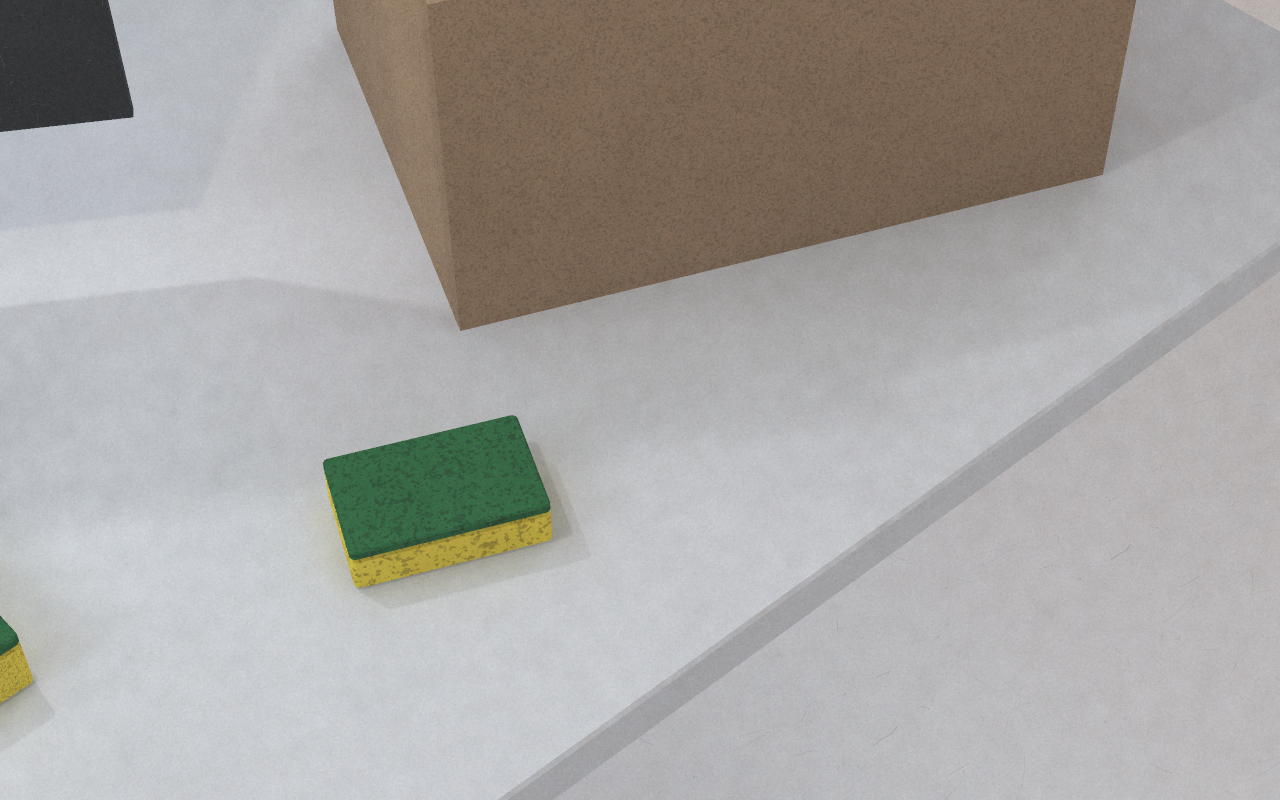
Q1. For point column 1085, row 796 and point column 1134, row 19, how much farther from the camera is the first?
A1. 0.44 m behind.

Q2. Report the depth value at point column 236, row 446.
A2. Its depth is about 1.11 m.

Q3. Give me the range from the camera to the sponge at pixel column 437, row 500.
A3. The depth is 1.05 m.

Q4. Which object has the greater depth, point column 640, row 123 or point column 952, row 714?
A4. Point column 952, row 714 sits farther back.

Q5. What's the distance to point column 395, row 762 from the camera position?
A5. Estimated at 0.97 m.

